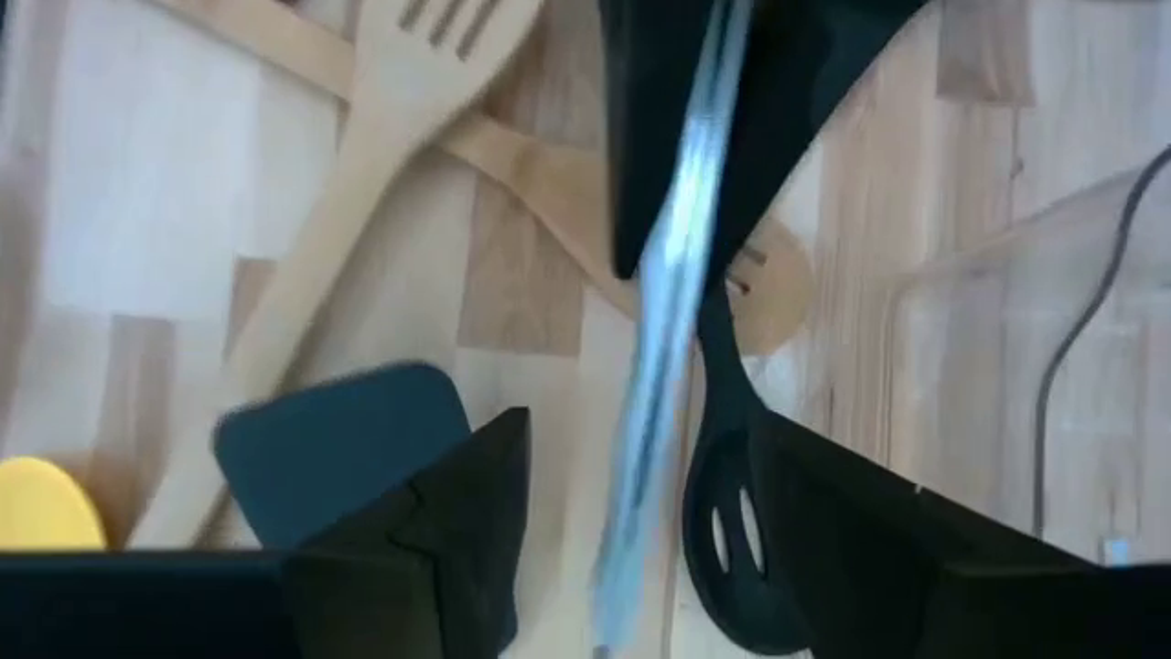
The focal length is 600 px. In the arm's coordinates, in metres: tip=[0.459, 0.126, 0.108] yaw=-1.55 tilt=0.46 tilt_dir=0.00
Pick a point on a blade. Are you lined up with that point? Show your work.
Blade: at (668, 275)
Going straight down, the gripper lands at: (644, 433)
Error right in the image ≈ 0.004 m
Error up in the image ≈ 0.028 m
Image right, in the arm's axes = (cos(yaw), sin(yaw)) = (cos(-1.55), sin(-1.55)) = (0.021, -1.000)
Image up, in the arm's axes = (-sin(yaw), cos(yaw)) = (1.000, 0.021)
Move = error right · image right + error up · image up = 0.004 · (0.021, -1.000) + 0.028 · (1.000, 0.021) = (0.028, -0.003) m
Goal = tip + move = (0.459, 0.126) + (0.028, -0.003) = (0.487, 0.123) m
Distance to move = √(0.028² + (-0.003)²) = 0.028 m
Lined up (within 0.02 m)? 0.028 ≥ 0.02, so no
